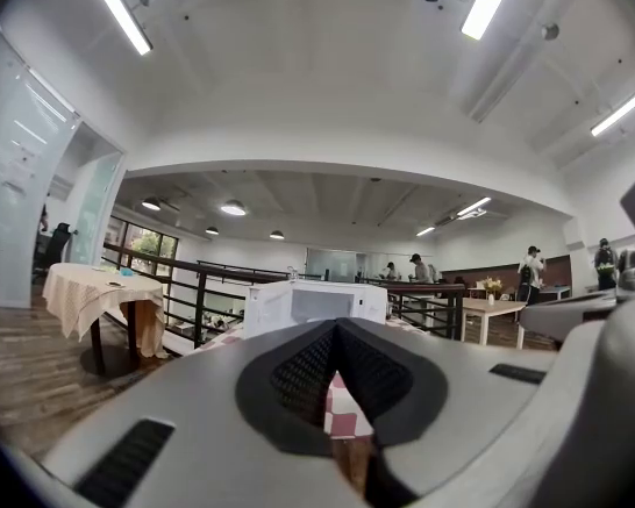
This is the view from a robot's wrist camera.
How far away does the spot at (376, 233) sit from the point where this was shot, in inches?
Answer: Maybe 199.0 inches.
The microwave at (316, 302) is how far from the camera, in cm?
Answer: Roughly 102.7 centimetres.
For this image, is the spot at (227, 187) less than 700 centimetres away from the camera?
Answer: yes
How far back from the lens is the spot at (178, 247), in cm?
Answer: It's roughly 487.5 centimetres from the lens.
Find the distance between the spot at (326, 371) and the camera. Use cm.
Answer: The spot at (326, 371) sits about 9.8 centimetres away.
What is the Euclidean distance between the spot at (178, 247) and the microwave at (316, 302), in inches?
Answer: I'd say 232.7 inches.
